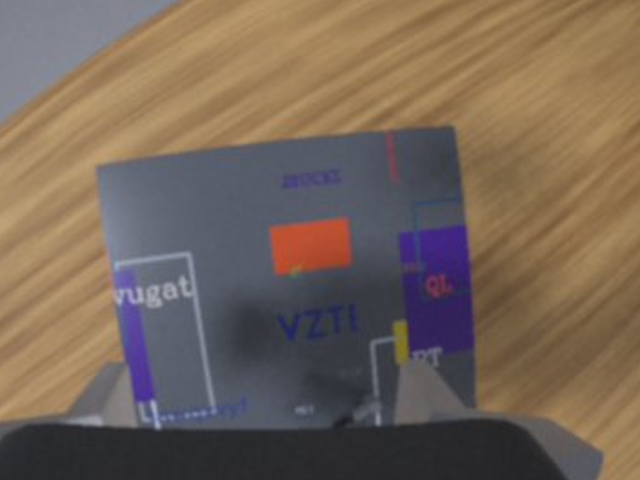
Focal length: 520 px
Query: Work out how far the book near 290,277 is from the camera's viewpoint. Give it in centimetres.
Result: 19.5 cm
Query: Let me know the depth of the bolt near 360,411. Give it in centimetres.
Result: 19.7 cm
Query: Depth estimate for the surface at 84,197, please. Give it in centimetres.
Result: 19.9 cm
